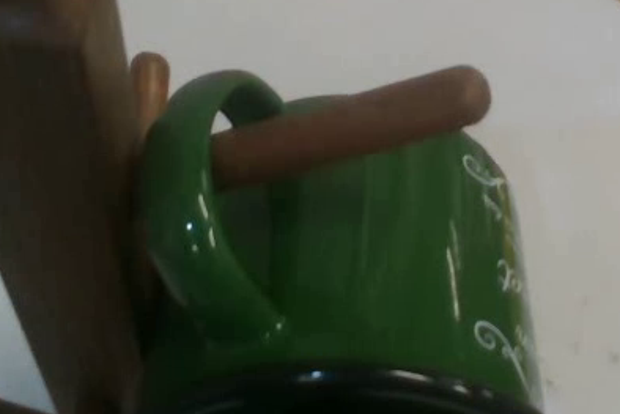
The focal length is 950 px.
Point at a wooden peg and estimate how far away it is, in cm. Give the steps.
Location: (351, 128)
Edge pixels: (213, 160), (488, 86)
Size in pixels = sqrt((488 - 213)^2 + (160 - 86)^2) = 285 px
Real size: about 4.5 cm
Distance from the camera = focal length * real size / size in pixels = 950 * 4.5 / 285 = 15.0 cm
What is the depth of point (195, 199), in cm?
14.3
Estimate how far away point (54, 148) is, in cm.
13.7
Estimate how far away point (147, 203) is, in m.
0.144
